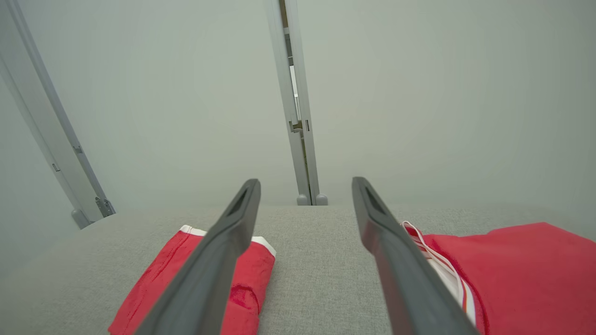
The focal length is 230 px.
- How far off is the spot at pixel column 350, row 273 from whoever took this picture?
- It's roughly 30.7 cm from the lens.
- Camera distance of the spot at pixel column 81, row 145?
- I'd estimate 100.3 cm.
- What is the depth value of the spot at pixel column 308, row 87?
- It's 67.4 cm away.
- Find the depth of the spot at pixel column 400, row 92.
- It's 61.8 cm away.
